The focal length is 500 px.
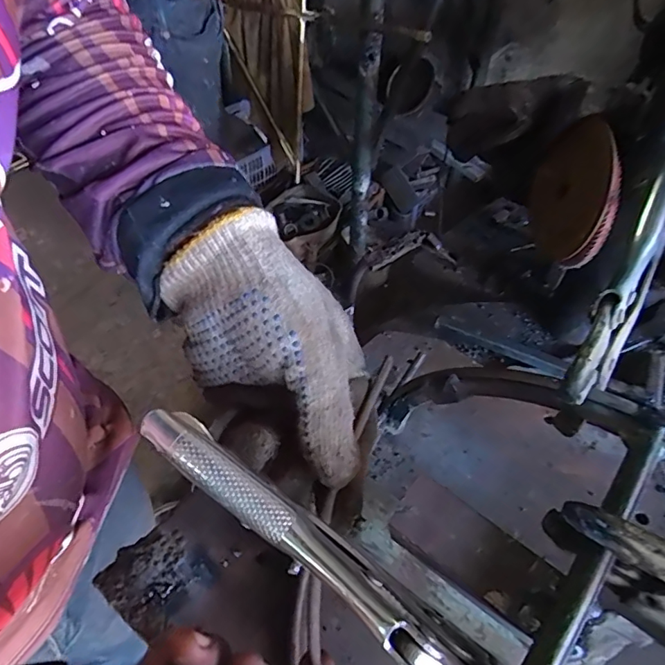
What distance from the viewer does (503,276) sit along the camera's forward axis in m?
0.52

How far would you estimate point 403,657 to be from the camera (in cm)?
15.1

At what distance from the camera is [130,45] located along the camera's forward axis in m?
0.28

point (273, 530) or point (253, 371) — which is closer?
point (273, 530)

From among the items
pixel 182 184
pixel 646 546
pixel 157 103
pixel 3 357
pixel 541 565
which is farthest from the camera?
pixel 157 103

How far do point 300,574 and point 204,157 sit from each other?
222 mm

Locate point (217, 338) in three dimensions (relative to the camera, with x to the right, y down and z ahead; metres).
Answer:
(-0.057, 0.003, 0.248)

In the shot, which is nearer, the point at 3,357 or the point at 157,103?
the point at 3,357

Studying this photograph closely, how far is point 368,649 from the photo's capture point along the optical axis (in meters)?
0.25

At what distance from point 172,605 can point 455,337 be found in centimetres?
29.1

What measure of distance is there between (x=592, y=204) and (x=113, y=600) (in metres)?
0.39

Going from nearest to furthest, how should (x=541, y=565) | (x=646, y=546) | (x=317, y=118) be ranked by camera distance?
(x=646, y=546) → (x=541, y=565) → (x=317, y=118)

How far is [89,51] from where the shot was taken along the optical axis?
27.1 cm

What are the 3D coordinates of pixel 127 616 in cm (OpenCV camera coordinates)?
(-10.4, 14.5, 25.4)

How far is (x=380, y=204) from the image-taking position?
1.75 m

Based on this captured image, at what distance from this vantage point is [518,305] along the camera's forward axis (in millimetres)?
472

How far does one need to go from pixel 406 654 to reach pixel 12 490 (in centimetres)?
16.7

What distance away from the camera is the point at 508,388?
242mm

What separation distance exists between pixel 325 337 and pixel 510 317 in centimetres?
29.1

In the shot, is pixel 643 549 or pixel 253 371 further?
pixel 253 371

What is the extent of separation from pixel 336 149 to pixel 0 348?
5.496ft

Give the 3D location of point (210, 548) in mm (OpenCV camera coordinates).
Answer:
(-68, 122, 281)

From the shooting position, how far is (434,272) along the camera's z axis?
0.52 m
